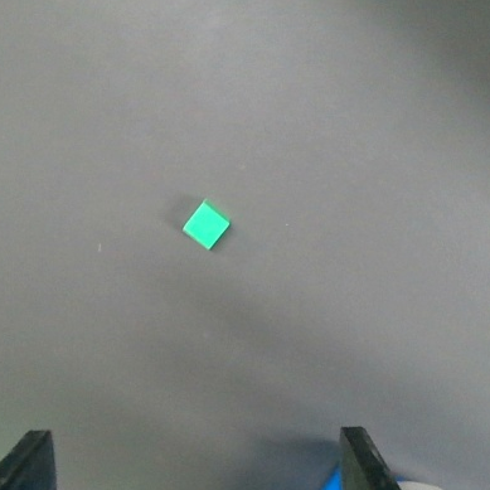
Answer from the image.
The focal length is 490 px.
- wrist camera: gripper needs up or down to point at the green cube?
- Up
